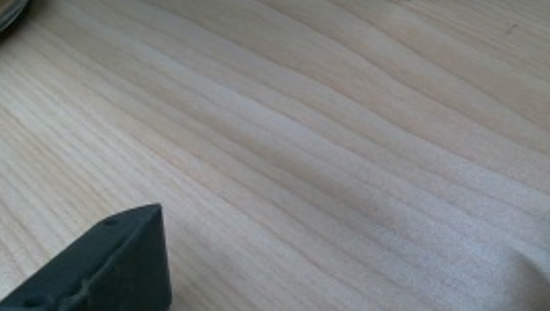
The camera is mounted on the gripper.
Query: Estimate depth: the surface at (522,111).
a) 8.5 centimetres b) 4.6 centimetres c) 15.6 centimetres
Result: c)
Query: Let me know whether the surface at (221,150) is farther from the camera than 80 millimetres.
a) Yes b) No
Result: a)
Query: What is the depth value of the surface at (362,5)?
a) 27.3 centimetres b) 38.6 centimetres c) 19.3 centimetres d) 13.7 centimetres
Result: c)
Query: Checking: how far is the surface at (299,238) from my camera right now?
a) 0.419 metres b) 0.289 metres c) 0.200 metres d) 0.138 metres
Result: d)
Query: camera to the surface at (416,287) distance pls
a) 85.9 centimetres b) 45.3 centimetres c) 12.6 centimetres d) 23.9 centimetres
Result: c)
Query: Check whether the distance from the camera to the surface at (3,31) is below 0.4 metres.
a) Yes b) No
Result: a)
